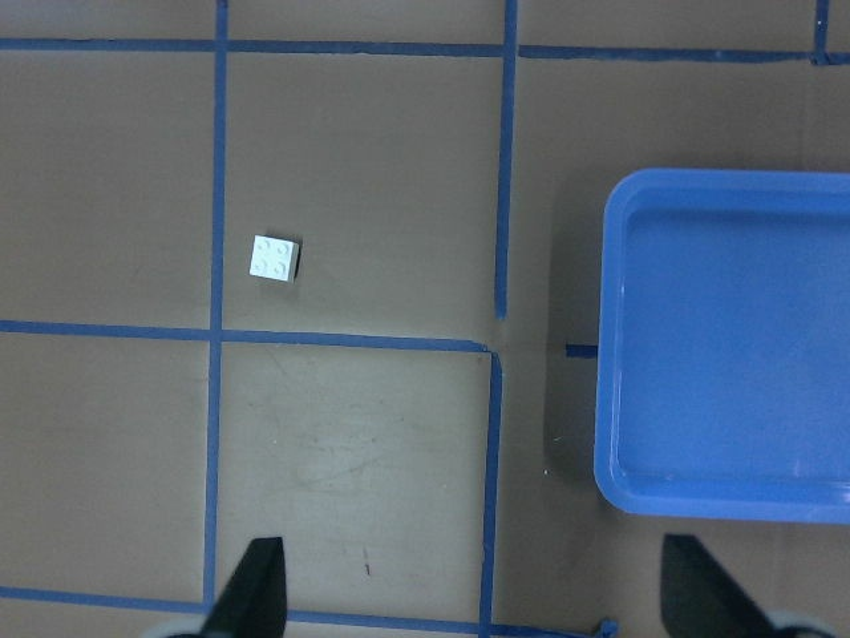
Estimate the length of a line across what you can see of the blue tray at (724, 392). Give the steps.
Real size ≈ 26.5 cm
Opposite edges: (721, 516), (731, 172)
Size in the image = √((731 − 721)² + (516 − 172)²) = 344 px
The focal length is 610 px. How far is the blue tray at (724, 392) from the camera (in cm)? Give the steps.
Depth = focal length × real size / size in the image = 610 × 26.5 / 344 = 47.0 cm
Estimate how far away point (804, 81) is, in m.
0.491
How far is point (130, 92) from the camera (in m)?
0.524
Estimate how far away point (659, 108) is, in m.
0.498
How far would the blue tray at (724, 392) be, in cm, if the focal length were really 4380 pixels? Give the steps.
Depth = focal length × real size / size in the image = 4380 × 26.5 / 344 = 337.4 cm
